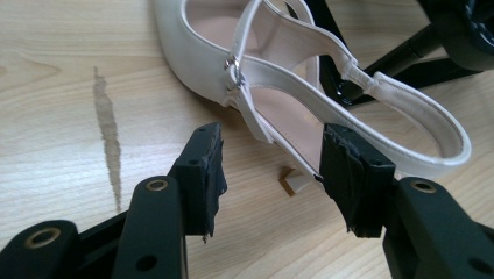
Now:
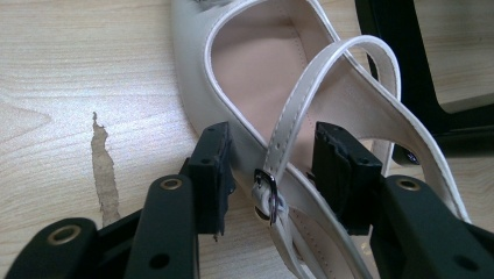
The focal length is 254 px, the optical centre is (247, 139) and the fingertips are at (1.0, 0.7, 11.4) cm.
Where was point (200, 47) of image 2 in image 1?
[177, 5]
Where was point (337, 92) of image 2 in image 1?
[276, 41]
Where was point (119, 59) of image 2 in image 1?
[113, 32]
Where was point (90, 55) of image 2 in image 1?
[90, 28]
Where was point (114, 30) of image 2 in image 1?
[109, 13]
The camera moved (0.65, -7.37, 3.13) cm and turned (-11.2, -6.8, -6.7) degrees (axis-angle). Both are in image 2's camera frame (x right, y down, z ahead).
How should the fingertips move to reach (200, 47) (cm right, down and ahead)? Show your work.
Match in image 1: (177, 5)
Lens distortion: small
Without the rotation = (177, 5) rotated by (11.2, 6.8, 6.7) degrees = (222, -69)
Parallax in y = -69 − 47 = -116 px
Pixels from centre = -69 − 139 = -208 px
Depth = (focal length × move down − pixels from centre × move ahead) / parallax = (254 × (-7.37) − (-208) × 3.13) / (-116) = (-1871.98 − (-651.04)) / (-116) = -1220.94 / (-116) = 10.5 cm
Right of the camera = (x − centre x) × depth / focal length = (200 − 247) × 10.5 / 254 = -1.9 cm
Down from the camera = (y − centre y) × depth / focal length = (47 − 139) × 10.5 / 254 = -3.8 cm
Offset = (right, down, depth) − fingertips = (-1.9, -3.8, 10.5) − (1.0, 0.7, 11.4) = (-2.9, -4.5, -0.9) cm
Would closing now pinch that exact spot? no
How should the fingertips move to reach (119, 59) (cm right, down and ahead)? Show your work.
Match in image 1: (113, 32)
Lens distortion: small
Without the rotation = (113, 32) rotated by (11.2, 6.8, 6.7) degrees = (154, -39)
Parallax in y = -39 − 59 = -98 px
Pixels from centre = -39 − 139 = -178 px
Depth = (focal length × move down − pixels from centre × move ahead) / parallax = (254 × (-7.37) − (-178) × 3.13) / (-98) = (-1871.98 − (-557.14)) / (-98) = -1314.84 / (-98) = 13.4 cm
Right of the camera = (x − centre x) × depth / focal length = (119 − 247) × 13.4 / 254 = -6.8 cm
Down from the camera = (y − centre y) × depth / focal length = (59 − 139) × 13.4 / 254 = -4.2 cm
Offset = (right, down, depth) − fingertips = (-6.8, -4.2, 13.4) − (1.0, 0.7, 11.4) = (-7.8, -4.9, 2.0) cm
Would closing now pinch that exact spot? no
